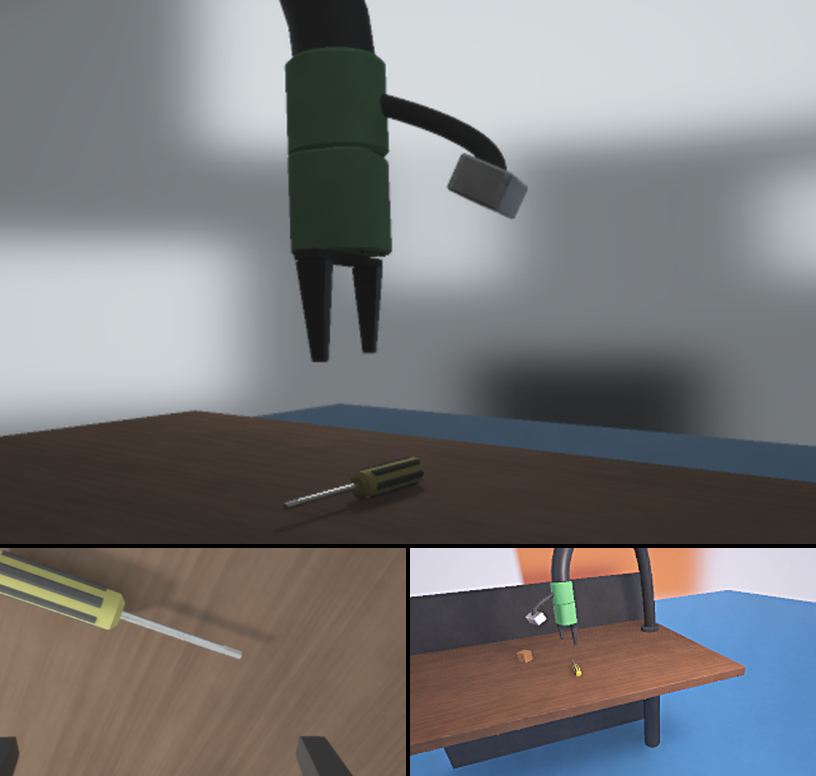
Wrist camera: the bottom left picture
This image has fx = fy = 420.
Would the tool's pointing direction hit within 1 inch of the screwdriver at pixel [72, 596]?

Nope

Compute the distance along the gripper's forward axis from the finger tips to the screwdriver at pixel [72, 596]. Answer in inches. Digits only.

3.0

